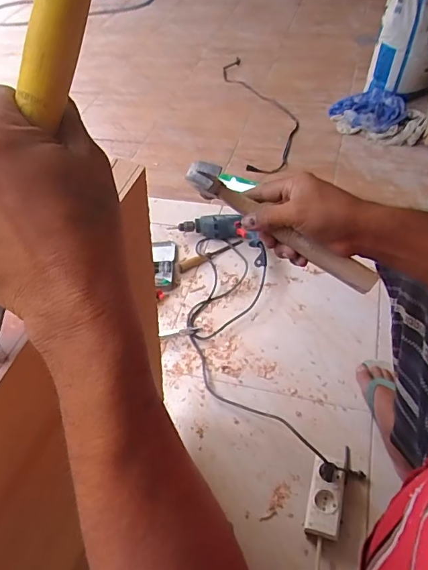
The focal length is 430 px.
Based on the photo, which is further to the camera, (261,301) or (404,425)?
(261,301)

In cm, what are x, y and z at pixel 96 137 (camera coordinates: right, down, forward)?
(-50.2, -63.2, 186.8)

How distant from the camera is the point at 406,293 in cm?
57.6

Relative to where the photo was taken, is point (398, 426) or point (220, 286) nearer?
point (398, 426)

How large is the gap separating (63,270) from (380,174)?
151.4cm

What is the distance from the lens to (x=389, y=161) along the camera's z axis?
157.3cm

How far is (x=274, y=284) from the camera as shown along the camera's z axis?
1.16 metres

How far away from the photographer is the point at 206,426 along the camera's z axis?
0.93 m

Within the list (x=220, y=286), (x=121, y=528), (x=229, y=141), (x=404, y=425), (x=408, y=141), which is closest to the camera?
(x=121, y=528)

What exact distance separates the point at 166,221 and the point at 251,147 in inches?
22.11

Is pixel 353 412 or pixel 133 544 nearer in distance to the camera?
pixel 133 544

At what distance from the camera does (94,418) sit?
22.3cm

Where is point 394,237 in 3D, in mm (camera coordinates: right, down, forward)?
(186, -50, 449)

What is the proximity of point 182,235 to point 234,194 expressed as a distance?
81.1cm

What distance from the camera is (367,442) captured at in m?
0.89

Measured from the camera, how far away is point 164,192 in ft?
5.20

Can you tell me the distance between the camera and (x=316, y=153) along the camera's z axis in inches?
65.41

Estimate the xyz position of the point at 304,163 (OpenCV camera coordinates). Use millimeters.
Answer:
(338, -453, 1616)

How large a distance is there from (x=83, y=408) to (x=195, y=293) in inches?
37.80

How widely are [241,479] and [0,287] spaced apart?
0.75 metres

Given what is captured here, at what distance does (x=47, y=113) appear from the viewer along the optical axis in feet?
0.74

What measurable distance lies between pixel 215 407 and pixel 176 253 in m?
0.50

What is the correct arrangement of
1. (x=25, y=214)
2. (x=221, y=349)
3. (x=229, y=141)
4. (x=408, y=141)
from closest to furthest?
(x=25, y=214) → (x=221, y=349) → (x=408, y=141) → (x=229, y=141)
